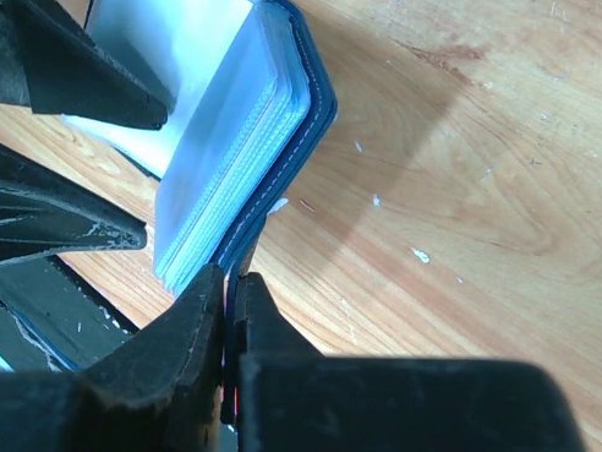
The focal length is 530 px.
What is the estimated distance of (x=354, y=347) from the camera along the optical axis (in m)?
0.228

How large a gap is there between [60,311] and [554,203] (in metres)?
0.288

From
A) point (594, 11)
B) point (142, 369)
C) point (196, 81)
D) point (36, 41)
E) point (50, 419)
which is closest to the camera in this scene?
point (50, 419)

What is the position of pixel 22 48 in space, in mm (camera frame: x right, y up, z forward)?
(-102, 65, 182)

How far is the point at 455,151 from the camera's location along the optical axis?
0.600 ft

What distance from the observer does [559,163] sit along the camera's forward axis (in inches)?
6.68

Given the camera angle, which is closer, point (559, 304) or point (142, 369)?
point (142, 369)

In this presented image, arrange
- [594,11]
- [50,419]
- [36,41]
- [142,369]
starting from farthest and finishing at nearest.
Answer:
[36,41] > [594,11] > [142,369] > [50,419]

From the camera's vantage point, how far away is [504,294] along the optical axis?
190 millimetres

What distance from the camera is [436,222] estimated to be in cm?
19.4

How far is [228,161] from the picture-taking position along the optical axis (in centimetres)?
15.3

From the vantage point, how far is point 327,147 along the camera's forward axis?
204 mm

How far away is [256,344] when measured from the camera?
88mm

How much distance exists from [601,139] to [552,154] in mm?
13

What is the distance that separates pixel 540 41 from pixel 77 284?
0.891ft

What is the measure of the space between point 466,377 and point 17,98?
21.8 centimetres

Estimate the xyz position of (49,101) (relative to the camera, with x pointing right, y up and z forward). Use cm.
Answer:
(-10.2, 5.1, 20.4)

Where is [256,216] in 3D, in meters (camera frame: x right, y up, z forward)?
(-0.014, 0.003, 0.156)

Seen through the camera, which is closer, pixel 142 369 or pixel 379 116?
pixel 142 369

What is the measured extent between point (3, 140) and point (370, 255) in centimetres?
23.5

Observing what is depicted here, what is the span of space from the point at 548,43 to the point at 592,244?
6.4 cm

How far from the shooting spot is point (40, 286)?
328mm
